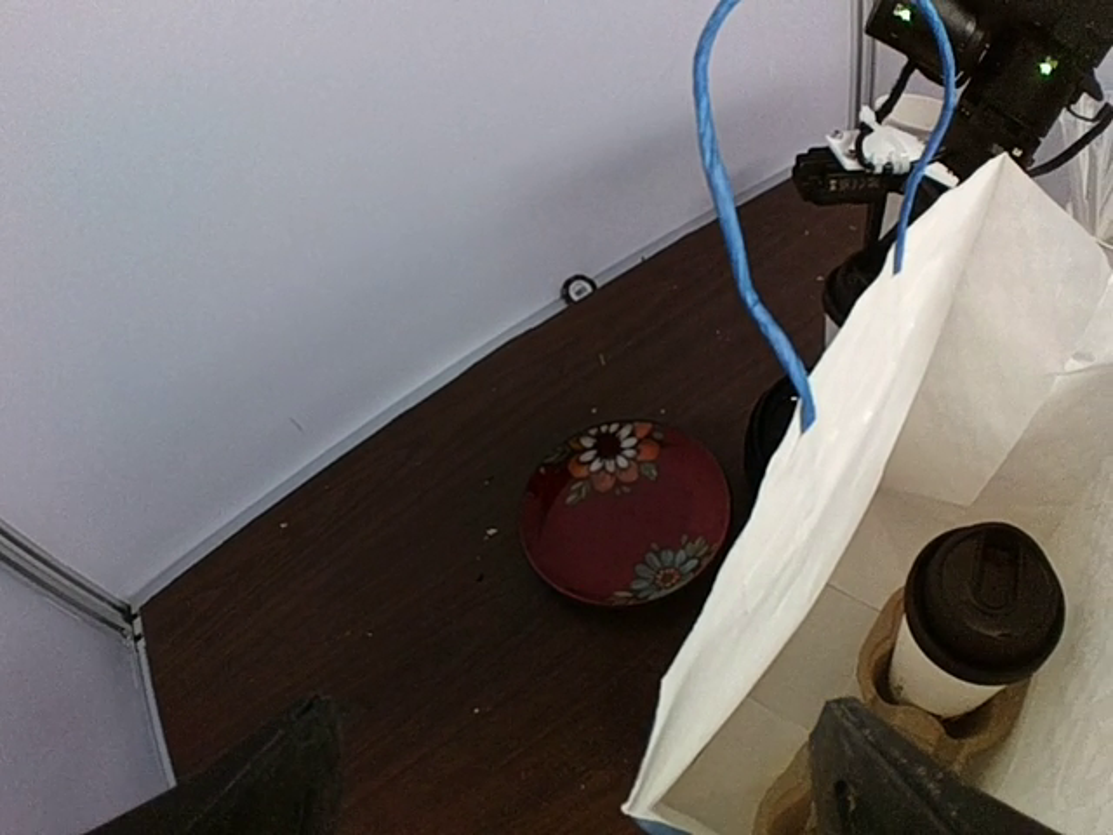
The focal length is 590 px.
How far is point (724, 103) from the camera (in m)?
0.603
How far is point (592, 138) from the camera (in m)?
0.540
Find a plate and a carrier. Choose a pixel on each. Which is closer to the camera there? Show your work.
Plate: pixel (626, 512), depth: about 43.3 cm
Carrier: pixel (875, 660), depth: about 29.5 cm
Comparison: 29.5 < 43.3
Answer: carrier
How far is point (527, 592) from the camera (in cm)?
41.7
